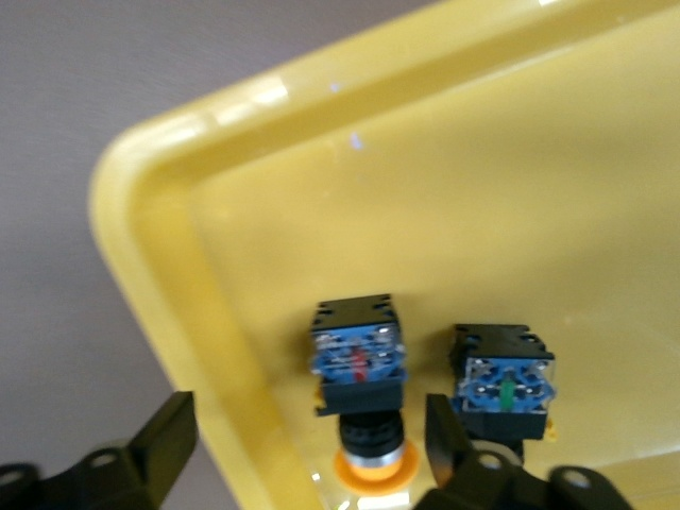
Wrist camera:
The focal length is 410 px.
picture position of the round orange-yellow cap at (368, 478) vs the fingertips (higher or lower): lower
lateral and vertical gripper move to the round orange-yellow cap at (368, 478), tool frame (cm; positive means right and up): (2.2, -3.8)
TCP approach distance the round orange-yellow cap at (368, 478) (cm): 0.9
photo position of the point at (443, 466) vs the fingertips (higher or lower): lower
